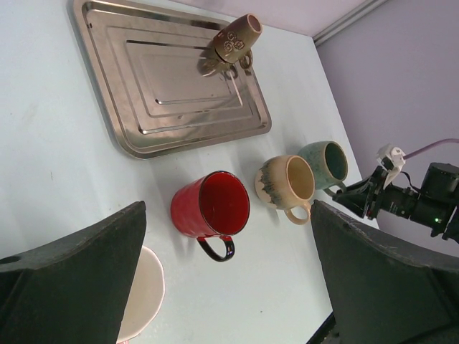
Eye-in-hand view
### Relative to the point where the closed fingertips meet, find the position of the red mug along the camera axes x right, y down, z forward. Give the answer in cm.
(-3.2, 3.6, 30.3)

